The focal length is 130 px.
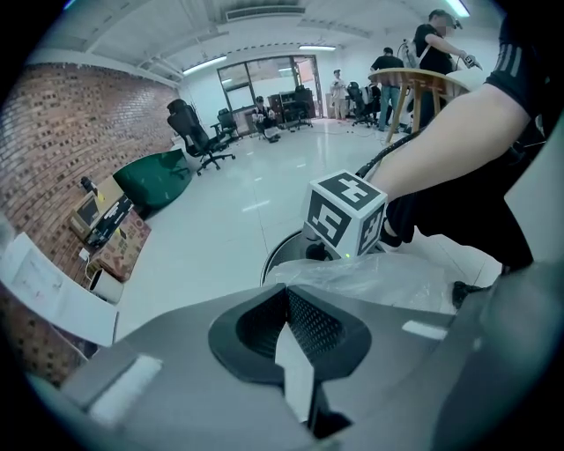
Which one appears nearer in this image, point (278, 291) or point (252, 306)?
point (252, 306)

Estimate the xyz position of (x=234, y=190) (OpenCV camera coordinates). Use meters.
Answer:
(-0.455, -0.275, 1.178)

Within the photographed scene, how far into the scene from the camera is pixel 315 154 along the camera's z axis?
1.47 m

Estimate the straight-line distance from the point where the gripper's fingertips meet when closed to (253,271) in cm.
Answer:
51.8

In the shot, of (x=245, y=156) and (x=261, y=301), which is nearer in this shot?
(x=261, y=301)

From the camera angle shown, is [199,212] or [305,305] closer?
[305,305]

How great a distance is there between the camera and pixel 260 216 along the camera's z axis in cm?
84.2

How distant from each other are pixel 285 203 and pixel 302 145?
55.52 inches

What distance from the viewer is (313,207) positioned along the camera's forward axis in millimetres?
143

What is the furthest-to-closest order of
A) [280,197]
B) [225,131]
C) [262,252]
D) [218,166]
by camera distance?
[225,131]
[218,166]
[280,197]
[262,252]

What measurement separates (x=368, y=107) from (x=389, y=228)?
13.021 ft

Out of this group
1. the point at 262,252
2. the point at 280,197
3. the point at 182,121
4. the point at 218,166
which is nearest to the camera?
the point at 262,252

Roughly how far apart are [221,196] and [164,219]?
28.32 inches

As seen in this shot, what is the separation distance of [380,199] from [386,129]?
142.97 inches

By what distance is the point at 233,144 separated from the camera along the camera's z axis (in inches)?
131.63

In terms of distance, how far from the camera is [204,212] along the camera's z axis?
102.6 cm

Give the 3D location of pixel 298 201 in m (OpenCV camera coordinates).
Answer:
(0.096, -0.127, 0.878)

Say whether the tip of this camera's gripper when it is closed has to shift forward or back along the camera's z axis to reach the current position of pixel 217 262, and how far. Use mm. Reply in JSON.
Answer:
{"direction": "forward", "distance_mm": 532}

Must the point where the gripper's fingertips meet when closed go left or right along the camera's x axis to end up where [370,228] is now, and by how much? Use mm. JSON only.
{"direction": "right", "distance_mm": 76}

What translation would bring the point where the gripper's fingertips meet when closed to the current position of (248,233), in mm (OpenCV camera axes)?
(-210, 25, 641)

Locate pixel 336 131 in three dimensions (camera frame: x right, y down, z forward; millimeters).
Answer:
(1054, -1790, 2290)

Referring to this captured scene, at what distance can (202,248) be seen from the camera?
2.409ft

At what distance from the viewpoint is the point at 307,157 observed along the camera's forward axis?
145.0 centimetres

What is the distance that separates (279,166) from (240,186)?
49.1 cm

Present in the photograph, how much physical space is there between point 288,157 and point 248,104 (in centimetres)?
377.1

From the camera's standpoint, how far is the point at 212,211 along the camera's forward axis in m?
1.00

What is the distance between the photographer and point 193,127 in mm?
1371
